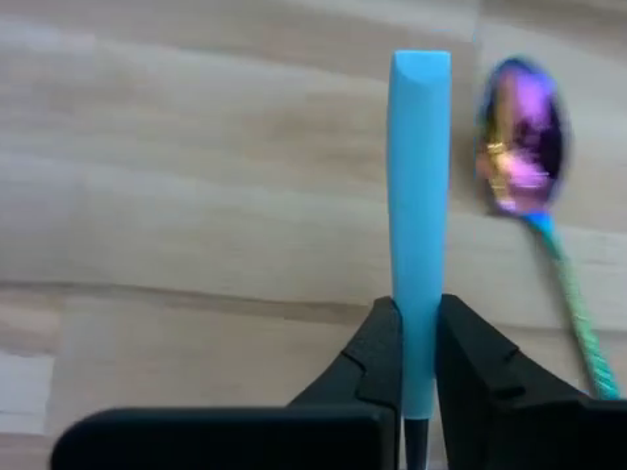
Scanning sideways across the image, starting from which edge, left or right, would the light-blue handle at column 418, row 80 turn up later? Left.
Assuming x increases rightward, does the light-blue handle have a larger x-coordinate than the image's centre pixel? Yes.
